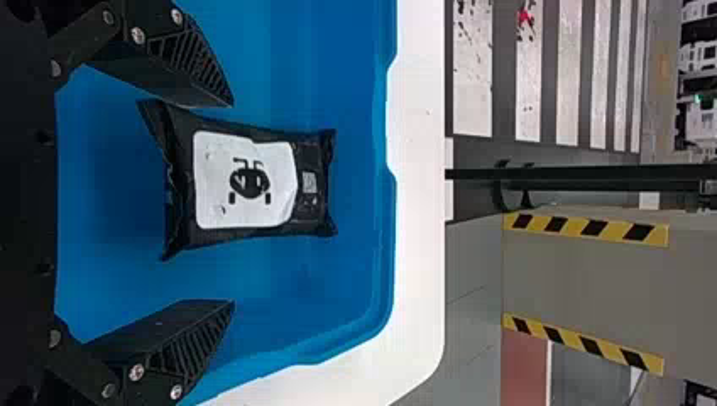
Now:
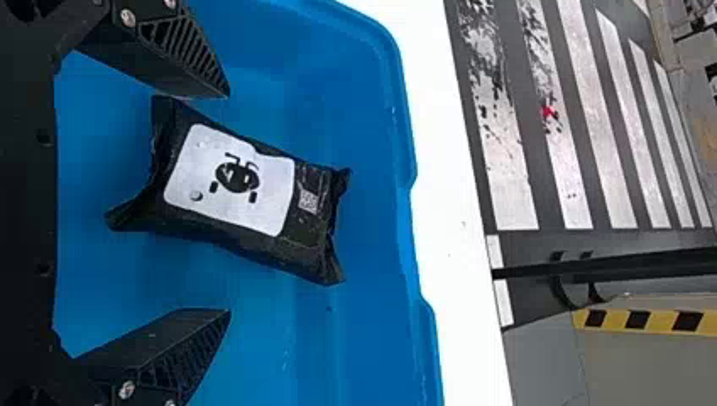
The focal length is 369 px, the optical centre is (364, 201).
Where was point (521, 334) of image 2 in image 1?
[459, 228]
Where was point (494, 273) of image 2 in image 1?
[446, 172]
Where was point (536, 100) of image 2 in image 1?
[516, 3]
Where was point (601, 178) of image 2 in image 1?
[558, 94]
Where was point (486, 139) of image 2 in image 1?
[458, 38]
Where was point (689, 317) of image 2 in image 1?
[597, 224]
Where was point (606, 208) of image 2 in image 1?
[555, 124]
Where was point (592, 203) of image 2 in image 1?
[544, 118]
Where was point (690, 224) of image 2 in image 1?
[622, 148]
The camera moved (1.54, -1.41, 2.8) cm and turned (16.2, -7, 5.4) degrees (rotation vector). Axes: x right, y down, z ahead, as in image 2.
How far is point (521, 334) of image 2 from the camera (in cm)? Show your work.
In image 1: (459, 228)
Lens distortion: small
Without the rotation = (459, 228) rotated by (-16.2, 7, -5.4) degrees = (524, 329)
Disparity in y = 329 - 334 = -5 px, too small to triangulate
Estimated depth: about 166.3 cm
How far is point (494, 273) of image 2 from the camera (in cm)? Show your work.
In image 1: (446, 172)
Lens distortion: small
Without the rotation = (446, 172) rotated by (-16.2, 7, -5.4) degrees = (499, 268)
Disparity in x = 499 - 494 = 5 px, too small to triangulate
Estimated depth: about 152.6 cm
